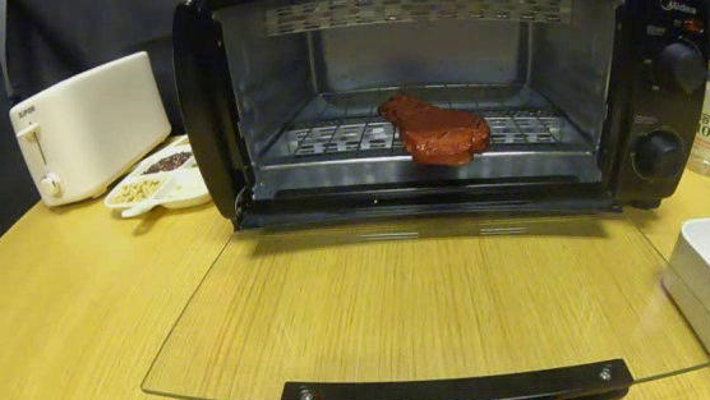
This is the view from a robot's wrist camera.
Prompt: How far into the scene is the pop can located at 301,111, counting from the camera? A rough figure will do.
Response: There isn't a pop can in this view.

Prompt: Estimate how far from the lens the spot at pixel 600,161 is. A rough figure will do.
Response: 24 cm

